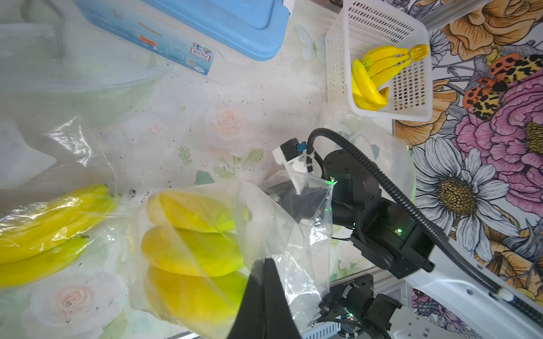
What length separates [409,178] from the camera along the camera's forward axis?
0.677 metres

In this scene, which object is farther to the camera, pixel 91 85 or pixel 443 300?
pixel 91 85

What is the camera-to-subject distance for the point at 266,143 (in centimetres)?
43.7

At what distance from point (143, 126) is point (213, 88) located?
0.481 ft

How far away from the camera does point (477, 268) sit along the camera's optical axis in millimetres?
216

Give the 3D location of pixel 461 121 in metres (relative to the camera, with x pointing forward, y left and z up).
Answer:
(0.560, -0.578, 0.116)

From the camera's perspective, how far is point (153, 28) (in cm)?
26.4

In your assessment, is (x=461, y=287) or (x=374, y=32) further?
(x=374, y=32)

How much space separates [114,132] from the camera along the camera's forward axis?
0.315m

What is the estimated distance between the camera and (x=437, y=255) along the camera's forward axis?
0.762 feet

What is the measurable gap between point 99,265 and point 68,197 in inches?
5.47

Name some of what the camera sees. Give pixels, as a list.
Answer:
- zip-top bag [282, 235]

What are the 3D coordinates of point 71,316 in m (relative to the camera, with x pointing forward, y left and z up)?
(0.286, 0.291, -0.215)

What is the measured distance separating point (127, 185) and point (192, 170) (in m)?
0.104

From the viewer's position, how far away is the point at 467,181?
552 mm

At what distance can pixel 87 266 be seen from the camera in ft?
0.972

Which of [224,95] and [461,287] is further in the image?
[224,95]

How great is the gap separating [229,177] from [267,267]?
32.1 cm
